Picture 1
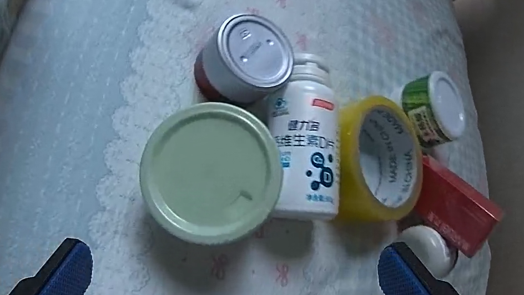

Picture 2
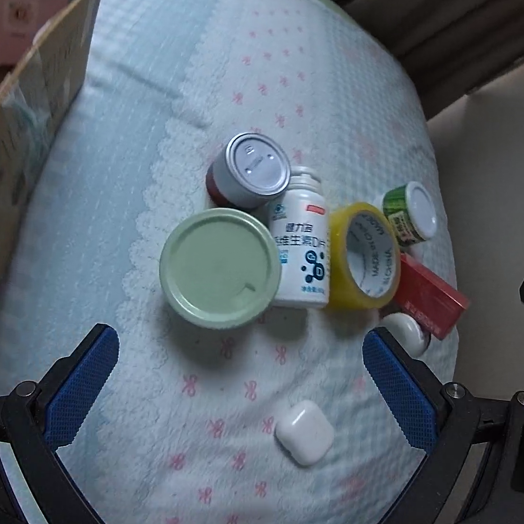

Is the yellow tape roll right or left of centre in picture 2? Right.
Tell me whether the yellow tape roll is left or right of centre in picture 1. Right.
